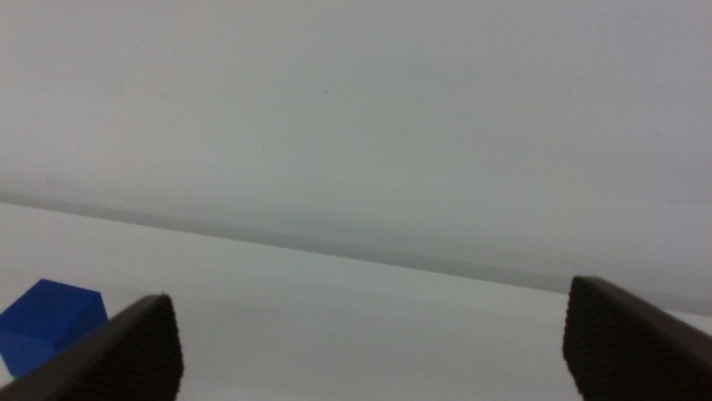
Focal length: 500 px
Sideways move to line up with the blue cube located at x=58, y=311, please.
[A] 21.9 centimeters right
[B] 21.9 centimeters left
[B] 21.9 centimeters left
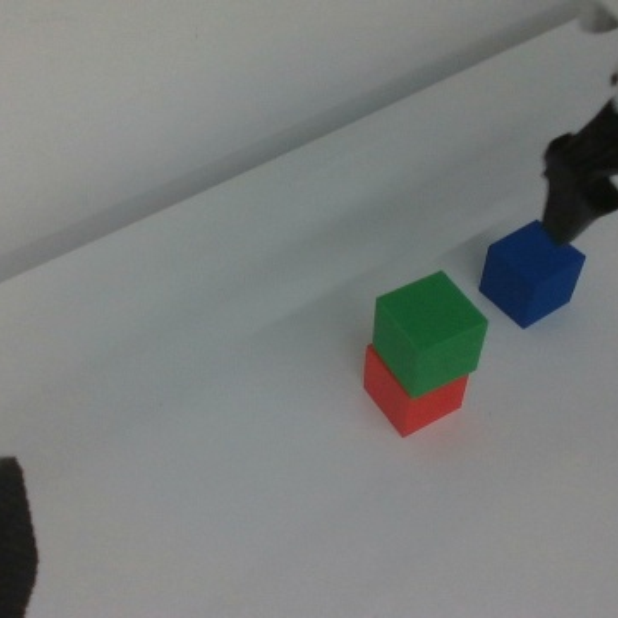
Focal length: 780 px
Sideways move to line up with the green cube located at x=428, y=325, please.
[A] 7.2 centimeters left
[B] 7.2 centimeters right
[B] 7.2 centimeters right
